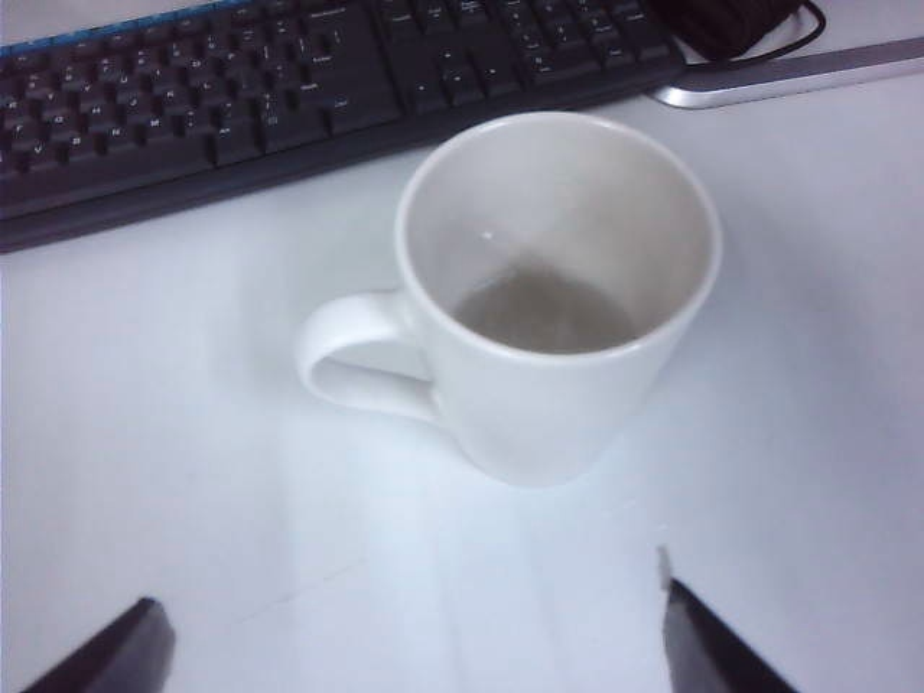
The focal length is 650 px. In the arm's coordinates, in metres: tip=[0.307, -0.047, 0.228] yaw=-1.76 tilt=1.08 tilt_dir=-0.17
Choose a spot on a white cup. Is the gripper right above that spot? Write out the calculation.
White cup: at (556, 303)
Spot straight below the gripper: below the image
Offset right in the image ~ 0.036 m
Offset up in the image ~ 0.136 m
Image right, in the arm's axes = (cos(yaw), sin(yaw)) = (cos(-1.76), sin(-1.76)) = (-0.188, -0.982)
Image up, in the arm's axes = (-sin(yaw), cos(yaw)) = (0.982, -0.188)
Move = offset right * image right + offset up * image up = 0.036 * (-0.188, -0.982) + 0.136 * (0.982, -0.188) = (0.127, -0.061) m
New position = tip + move = (0.307, -0.047) + (0.127, -0.061) = (0.434, -0.108) m
Distance to move = sqrt(0.127**2 + (-0.061)**2) = 0.141 m
Lined up (within 0.02 m)? 0.141 >= 0.02, so no
